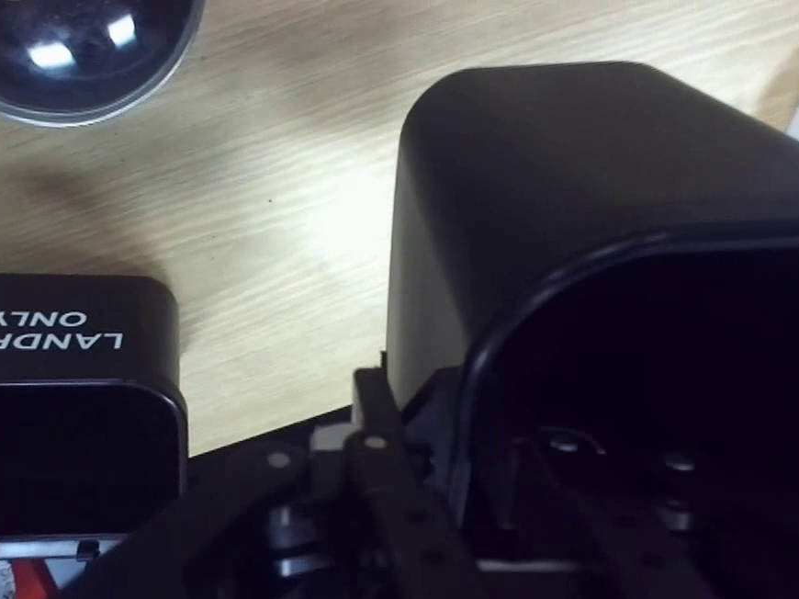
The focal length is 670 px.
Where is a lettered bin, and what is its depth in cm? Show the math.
Position in the image: (8, 425)
Edges: (7, 275), (7, 557)
Size in pixels = 557 - 275 = 282 px
Physical size: about 18.9 cm
Distance from the camera = focal length * physical size / size in pixels = 670 * 18.9 / 282 = 44.9 cm
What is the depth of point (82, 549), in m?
0.425
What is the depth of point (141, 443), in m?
0.490
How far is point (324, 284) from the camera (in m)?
0.537
